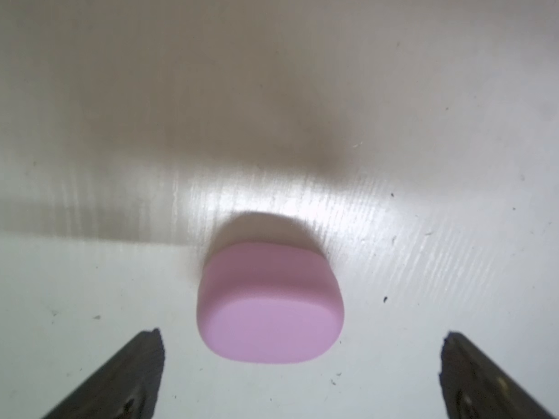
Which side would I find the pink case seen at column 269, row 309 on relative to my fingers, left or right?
left

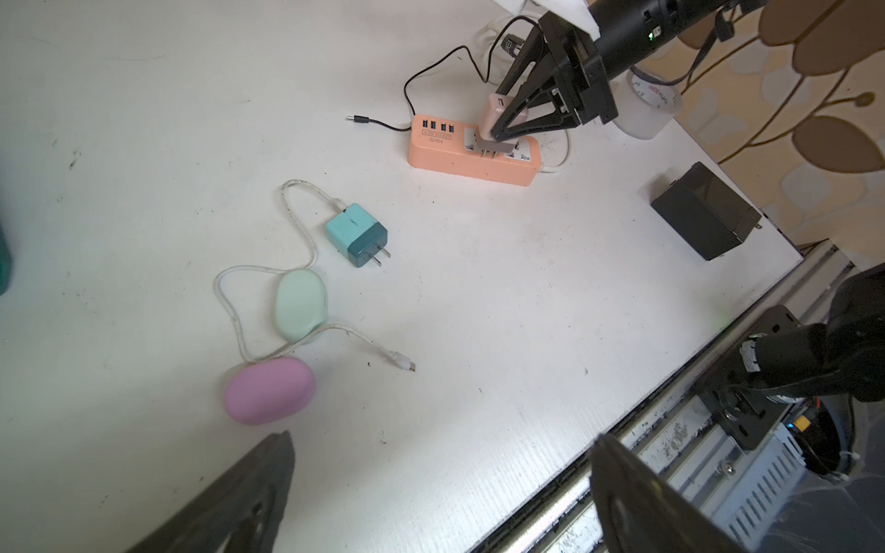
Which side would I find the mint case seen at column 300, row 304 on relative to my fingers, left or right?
left

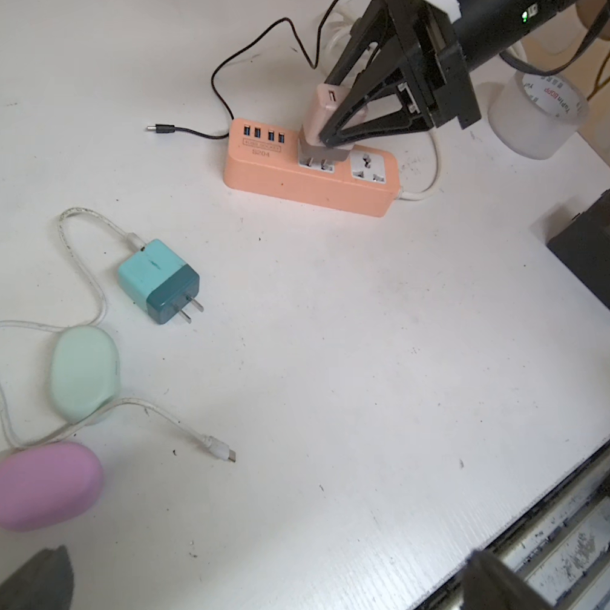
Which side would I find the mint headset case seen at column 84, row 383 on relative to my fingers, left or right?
left

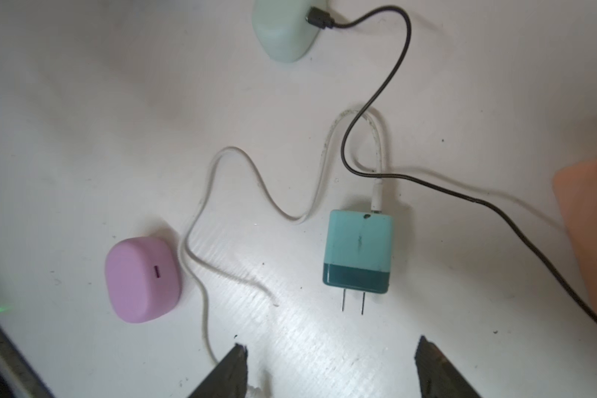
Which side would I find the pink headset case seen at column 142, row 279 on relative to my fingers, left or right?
left

